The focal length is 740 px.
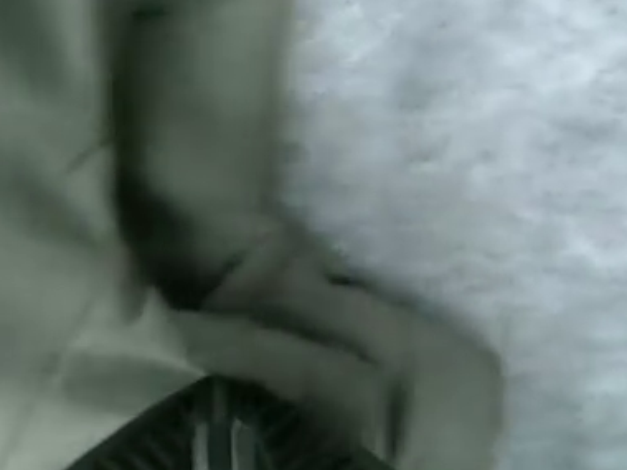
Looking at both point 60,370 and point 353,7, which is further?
point 60,370

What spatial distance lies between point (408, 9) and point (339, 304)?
51 millimetres

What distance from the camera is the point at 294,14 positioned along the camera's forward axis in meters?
0.113

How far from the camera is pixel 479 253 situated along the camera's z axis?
0.123m

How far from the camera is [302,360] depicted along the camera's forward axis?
135 millimetres

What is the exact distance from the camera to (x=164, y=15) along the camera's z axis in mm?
120

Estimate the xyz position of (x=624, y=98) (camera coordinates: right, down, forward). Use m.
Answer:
(0.046, -0.020, 0.116)

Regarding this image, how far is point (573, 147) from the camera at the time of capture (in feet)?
0.387

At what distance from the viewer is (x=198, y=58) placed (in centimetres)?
12.1

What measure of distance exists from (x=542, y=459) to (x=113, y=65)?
0.101 m

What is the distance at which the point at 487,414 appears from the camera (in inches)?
5.34

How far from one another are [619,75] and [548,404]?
0.056m

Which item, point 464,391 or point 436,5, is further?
point 464,391

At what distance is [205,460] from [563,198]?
7.5 centimetres

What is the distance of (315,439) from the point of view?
0.125m

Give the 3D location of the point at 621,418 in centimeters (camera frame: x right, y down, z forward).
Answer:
(5.4, 3.2, 13.2)

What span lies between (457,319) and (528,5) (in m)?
0.050

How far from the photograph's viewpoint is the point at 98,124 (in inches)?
4.83

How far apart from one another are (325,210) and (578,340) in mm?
48

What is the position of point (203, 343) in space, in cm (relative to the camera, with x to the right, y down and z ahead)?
(-2.0, 2.0, 13.3)
